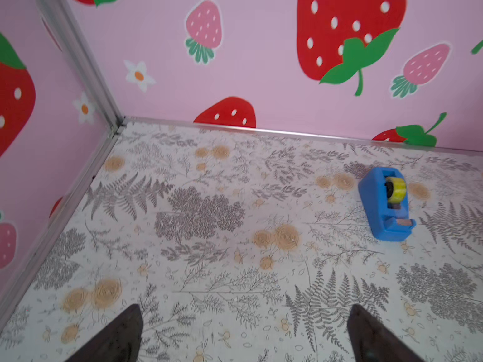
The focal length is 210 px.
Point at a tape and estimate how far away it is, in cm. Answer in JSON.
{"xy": [395, 189], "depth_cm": 33.2}
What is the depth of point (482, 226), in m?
0.36
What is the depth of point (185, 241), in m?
0.34
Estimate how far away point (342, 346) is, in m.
0.27
